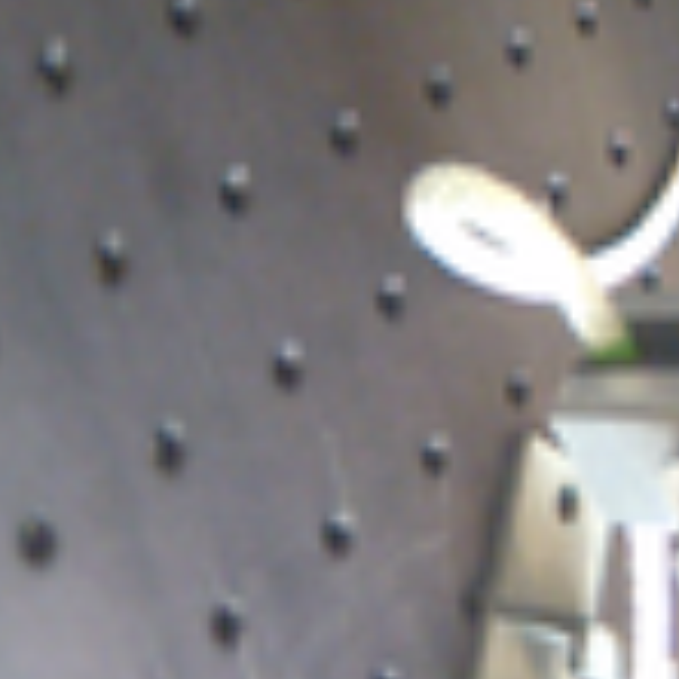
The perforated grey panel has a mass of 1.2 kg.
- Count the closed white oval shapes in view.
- Just one
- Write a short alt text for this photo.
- A blurry close-up of a grey perforated surface with a white looped object and a pale structure at the right.
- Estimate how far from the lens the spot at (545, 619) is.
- 18.4 centimeters
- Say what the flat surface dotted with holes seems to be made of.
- Metal, by the look of it
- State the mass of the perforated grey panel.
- The perforated grey panel has a mass of 1.2 kg.
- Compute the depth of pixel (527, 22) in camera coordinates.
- 21.1 centimeters
